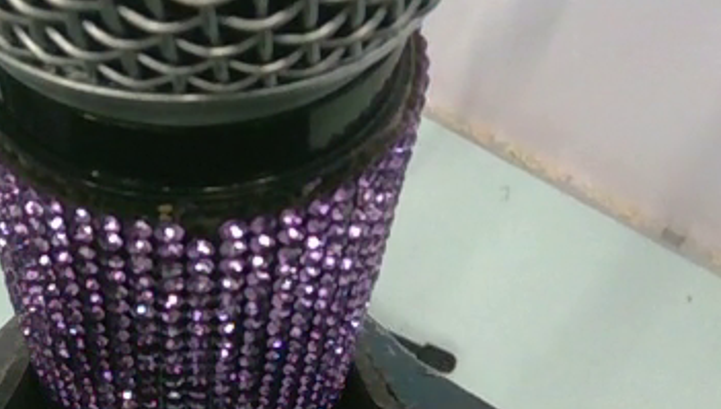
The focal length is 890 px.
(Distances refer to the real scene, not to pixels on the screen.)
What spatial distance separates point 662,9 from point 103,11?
563 millimetres

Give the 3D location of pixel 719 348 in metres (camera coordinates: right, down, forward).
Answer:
(0.215, 0.088, 0.588)

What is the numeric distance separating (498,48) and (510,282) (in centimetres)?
17.1

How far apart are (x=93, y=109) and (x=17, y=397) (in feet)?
0.151

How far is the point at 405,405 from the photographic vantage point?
3.83 inches

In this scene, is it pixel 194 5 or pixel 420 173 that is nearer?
pixel 194 5

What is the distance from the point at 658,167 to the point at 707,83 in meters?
0.076

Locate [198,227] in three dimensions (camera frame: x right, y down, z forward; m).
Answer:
(-0.013, 0.002, 0.069)

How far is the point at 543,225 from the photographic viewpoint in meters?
0.641

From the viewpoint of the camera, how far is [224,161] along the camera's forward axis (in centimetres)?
6.8

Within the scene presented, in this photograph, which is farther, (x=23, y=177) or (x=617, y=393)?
(x=617, y=393)

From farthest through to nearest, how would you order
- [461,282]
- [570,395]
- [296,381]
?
[461,282] > [570,395] > [296,381]

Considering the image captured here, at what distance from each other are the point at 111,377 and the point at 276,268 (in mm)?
24

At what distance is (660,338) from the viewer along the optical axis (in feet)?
1.933

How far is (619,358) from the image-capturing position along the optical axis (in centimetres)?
57.4

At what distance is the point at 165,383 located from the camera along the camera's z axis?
0.087 metres

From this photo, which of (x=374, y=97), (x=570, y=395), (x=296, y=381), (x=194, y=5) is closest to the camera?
(x=194, y=5)

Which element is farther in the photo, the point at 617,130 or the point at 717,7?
the point at 617,130

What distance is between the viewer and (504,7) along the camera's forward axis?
2.078 ft

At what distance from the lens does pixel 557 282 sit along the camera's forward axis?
0.607 meters

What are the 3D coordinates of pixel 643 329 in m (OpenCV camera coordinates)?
(0.172, 0.078, 0.591)

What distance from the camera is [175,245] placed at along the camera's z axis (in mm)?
70
